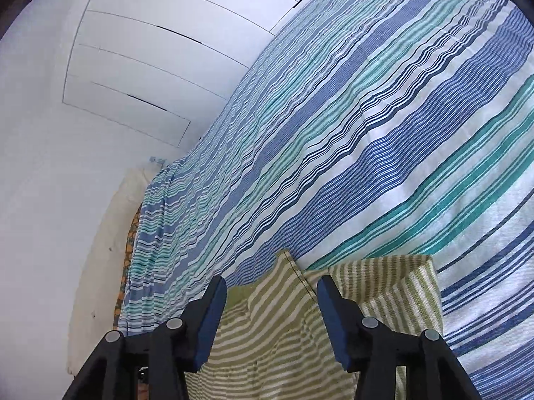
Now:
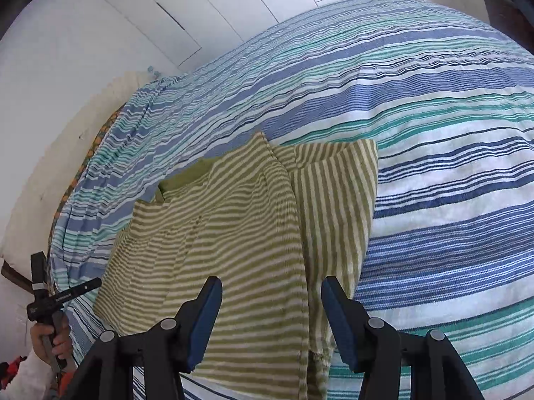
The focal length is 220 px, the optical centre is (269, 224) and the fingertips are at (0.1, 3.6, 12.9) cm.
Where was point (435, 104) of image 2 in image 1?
[481, 143]
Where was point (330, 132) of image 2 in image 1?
[366, 237]
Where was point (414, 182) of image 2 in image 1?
[486, 303]
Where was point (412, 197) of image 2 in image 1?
[484, 325]
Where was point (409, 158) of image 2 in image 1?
[476, 263]
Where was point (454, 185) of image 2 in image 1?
[531, 289]
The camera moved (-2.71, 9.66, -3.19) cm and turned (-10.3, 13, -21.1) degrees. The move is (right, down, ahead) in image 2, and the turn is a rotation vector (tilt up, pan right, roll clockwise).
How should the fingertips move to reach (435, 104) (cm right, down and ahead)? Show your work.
Same point in image 1: (481, 143)
Lens distortion: too large to triangulate
Depth by eye ≈ 14.7 cm
Right of the camera ≈ 16.5 cm
Down from the camera ≈ -12.0 cm
Offset = (right, down, depth) - fingertips = (16.5, -12.0, 14.7) - (0.1, 3.6, 12.9) = (16.4, -15.6, 1.8) cm
Between the fingers? no
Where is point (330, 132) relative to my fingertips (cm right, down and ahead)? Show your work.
Same point in image 1: (366, 237)
Lens distortion: too large to triangulate
Depth by eye ≈ 20.4 cm
Right of the camera ≈ 6.2 cm
Down from the camera ≈ -9.4 cm
Offset = (right, down, depth) - fingertips = (6.2, -9.4, 20.4) - (0.1, 3.6, 12.9) = (6.1, -13.0, 7.5) cm
Between the fingers? no
